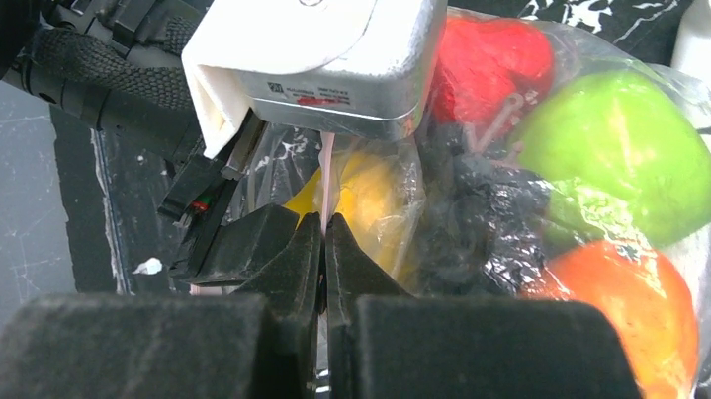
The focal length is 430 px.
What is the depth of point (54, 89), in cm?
14.3
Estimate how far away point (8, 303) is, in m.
0.40
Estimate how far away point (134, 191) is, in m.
0.36
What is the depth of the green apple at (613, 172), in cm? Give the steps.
Physical size ~ 6.7 cm
Edges: (559, 91), (663, 246)
Apparent size = sqrt((663 - 559)**2 + (246 - 91)**2) = 187 px
Depth = focal length * physical size / apparent size = 430 * 6.7 / 187 = 15.4 cm
